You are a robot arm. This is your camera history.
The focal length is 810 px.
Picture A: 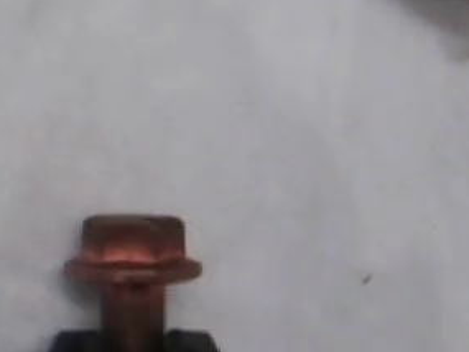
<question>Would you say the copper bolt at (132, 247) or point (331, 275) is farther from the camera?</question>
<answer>point (331, 275)</answer>
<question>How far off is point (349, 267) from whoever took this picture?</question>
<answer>around 16 centimeters</answer>
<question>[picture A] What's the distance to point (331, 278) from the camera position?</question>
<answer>around 15 centimeters</answer>
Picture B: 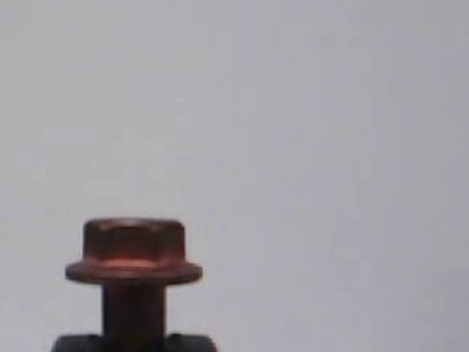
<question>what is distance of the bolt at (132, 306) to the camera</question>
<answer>around 11 centimeters</answer>
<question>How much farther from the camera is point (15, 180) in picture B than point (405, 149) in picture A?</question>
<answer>61 centimeters</answer>
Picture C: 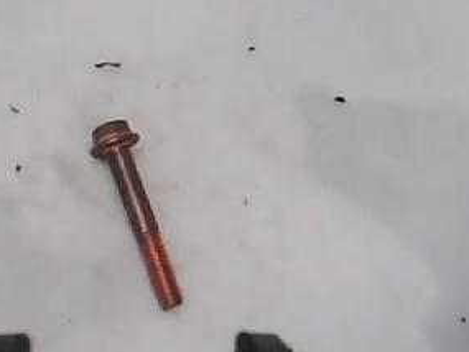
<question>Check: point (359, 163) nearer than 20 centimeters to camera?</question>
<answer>no</answer>
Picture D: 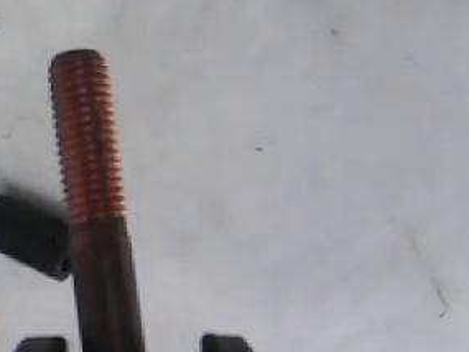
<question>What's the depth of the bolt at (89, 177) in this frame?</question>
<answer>around 12 centimeters</answer>
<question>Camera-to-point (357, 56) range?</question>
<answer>around 20 centimeters</answer>
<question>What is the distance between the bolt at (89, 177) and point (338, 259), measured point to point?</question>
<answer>around 12 centimeters</answer>
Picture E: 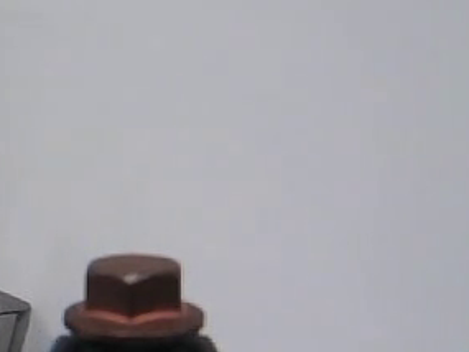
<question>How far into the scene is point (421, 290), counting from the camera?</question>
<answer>around 76 centimeters</answer>
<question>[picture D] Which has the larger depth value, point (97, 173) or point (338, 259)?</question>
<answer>point (338, 259)</answer>
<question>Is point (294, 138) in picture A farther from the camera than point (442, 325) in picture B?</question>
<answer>no</answer>
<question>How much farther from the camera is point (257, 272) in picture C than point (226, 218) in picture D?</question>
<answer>8 centimeters</answer>
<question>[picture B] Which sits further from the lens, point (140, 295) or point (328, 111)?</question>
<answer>point (328, 111)</answer>
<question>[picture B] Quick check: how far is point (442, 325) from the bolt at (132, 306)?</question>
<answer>around 66 centimeters</answer>
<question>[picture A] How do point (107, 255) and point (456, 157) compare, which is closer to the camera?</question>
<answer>point (107, 255)</answer>
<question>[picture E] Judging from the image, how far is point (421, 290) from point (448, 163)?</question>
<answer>around 12 centimeters</answer>
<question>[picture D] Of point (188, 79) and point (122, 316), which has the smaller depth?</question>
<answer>point (122, 316)</answer>
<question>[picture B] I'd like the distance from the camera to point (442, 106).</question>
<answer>around 73 centimeters</answer>
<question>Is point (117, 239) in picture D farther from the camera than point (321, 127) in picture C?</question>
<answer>no</answer>
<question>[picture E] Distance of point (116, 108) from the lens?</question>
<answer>around 87 centimeters</answer>
